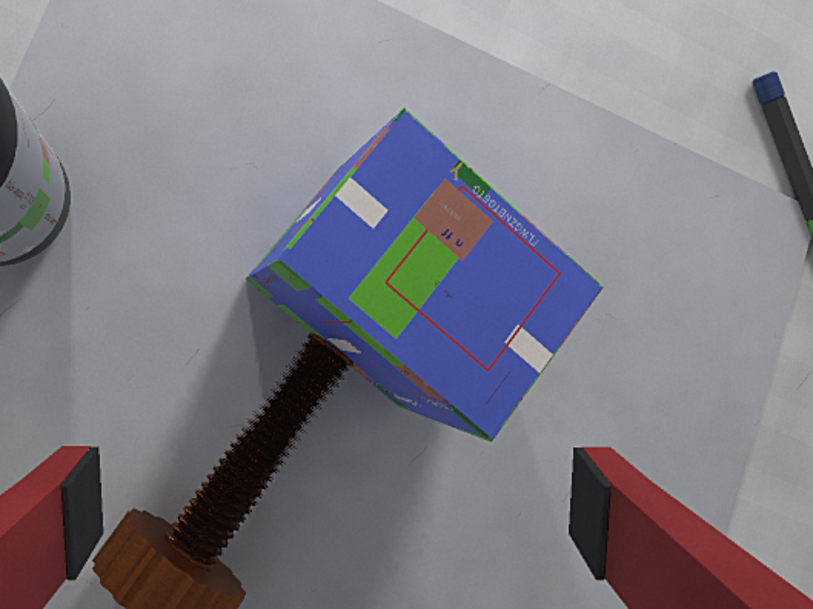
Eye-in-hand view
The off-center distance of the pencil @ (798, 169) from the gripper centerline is 20.4 cm to the right.
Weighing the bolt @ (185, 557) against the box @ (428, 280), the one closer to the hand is the box.
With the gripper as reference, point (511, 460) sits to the right.
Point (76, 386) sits 14.6 cm from the gripper's fingertips.
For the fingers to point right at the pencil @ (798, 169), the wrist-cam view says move up.
